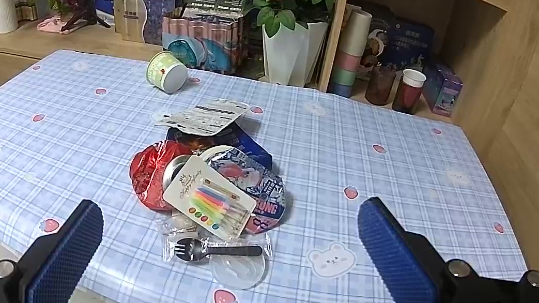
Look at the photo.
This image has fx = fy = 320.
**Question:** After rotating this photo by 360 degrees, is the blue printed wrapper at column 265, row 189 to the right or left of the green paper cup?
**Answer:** right

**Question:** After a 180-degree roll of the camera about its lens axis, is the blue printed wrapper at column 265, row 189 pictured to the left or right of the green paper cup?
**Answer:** left

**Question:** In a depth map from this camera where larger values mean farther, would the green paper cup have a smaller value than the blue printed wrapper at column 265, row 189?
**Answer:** no

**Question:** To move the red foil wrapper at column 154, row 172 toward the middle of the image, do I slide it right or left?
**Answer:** right

